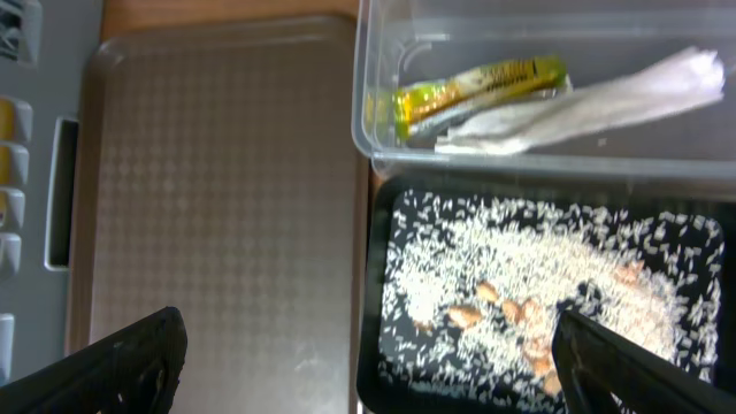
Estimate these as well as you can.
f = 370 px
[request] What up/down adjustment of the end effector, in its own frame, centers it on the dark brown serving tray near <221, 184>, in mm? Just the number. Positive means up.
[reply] -59
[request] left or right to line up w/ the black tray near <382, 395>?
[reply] right
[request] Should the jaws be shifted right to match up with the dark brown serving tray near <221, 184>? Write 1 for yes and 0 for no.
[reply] 0
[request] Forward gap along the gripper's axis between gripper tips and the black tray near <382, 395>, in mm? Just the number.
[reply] 142
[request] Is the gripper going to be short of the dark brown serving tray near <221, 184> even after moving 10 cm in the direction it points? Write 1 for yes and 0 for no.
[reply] 1
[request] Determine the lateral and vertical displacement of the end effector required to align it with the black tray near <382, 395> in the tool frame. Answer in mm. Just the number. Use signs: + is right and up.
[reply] [14, -198]
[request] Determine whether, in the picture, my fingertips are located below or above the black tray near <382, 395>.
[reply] above
